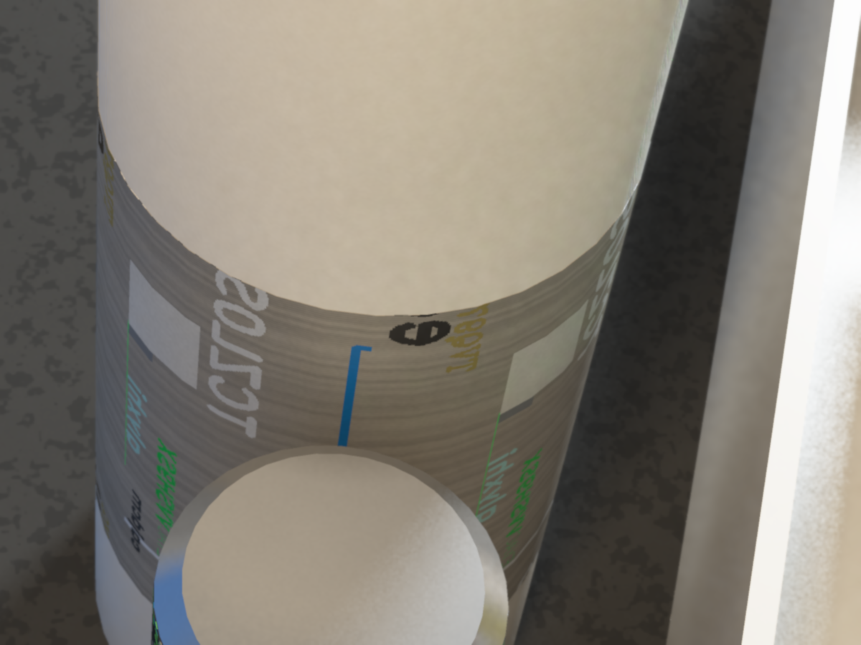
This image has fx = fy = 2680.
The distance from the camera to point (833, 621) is 554mm.
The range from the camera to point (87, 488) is 557mm.
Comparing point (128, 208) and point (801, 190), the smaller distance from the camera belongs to point (128, 208).
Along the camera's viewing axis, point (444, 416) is 426mm out.
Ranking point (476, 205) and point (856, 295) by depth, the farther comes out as point (856, 295).
